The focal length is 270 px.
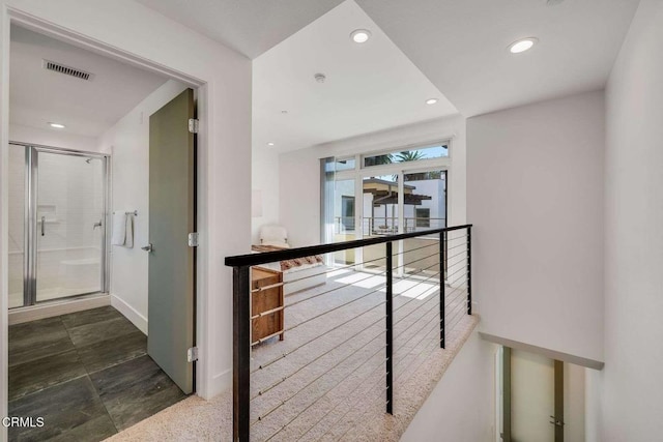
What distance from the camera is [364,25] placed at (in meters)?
1.97

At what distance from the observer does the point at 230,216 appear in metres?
1.82

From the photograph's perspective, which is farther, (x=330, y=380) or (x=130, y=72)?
(x=130, y=72)

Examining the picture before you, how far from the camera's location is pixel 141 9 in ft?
4.72

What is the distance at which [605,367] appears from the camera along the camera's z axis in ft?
7.82

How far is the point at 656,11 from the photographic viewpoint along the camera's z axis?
127cm

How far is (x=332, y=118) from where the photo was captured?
155 inches

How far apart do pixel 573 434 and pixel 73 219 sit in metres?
7.96

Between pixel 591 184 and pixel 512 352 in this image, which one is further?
pixel 512 352

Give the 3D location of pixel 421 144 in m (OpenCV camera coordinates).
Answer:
(1.44, -1.24, 4.30)

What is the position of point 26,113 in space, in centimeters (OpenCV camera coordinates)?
(-348, -123, 304)

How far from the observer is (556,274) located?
2.63 metres

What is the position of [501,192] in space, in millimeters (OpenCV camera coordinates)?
(1863, -317, 2914)

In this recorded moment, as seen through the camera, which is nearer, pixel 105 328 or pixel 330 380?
pixel 330 380

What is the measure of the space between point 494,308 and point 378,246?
2.87 m

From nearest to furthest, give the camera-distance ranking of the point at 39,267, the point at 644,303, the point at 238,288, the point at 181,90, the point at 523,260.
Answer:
the point at 238,288 → the point at 644,303 → the point at 181,90 → the point at 523,260 → the point at 39,267

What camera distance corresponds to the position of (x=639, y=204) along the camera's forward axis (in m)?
1.56

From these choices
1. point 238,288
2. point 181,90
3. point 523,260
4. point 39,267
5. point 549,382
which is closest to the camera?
point 238,288

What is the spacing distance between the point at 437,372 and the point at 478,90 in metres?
2.43

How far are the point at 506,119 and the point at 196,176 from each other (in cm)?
311

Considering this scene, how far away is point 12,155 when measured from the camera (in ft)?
10.8

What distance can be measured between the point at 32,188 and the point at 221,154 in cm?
352

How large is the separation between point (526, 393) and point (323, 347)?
4.43m
